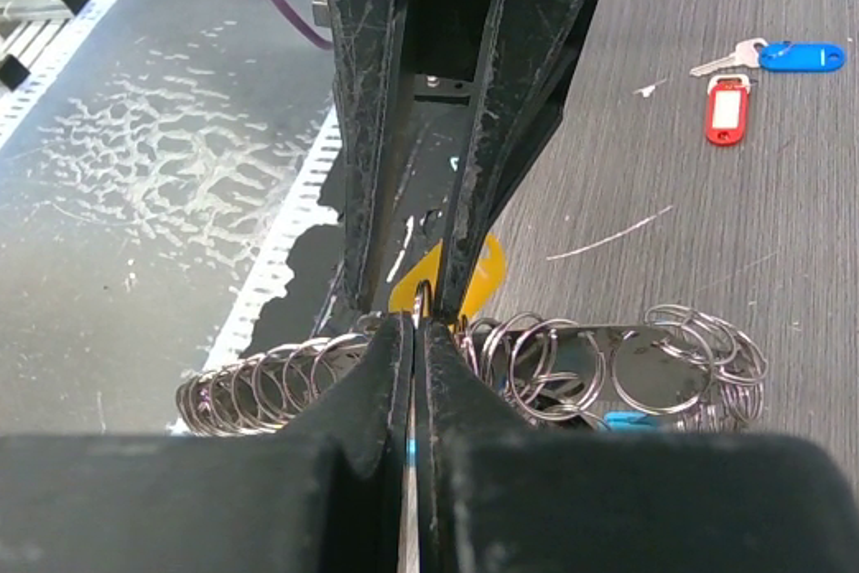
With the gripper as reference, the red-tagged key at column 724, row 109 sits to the right.
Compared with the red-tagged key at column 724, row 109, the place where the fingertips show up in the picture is lower.
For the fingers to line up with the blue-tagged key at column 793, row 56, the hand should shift 9 inches to the right.
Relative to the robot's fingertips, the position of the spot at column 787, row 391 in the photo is lower.
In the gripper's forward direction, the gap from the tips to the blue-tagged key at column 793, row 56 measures 11 inches.
